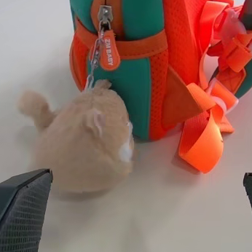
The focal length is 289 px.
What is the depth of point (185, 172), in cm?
23.4
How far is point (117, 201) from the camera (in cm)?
21.6
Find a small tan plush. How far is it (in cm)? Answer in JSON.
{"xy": [85, 140], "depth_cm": 17.5}
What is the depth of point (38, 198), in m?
0.091
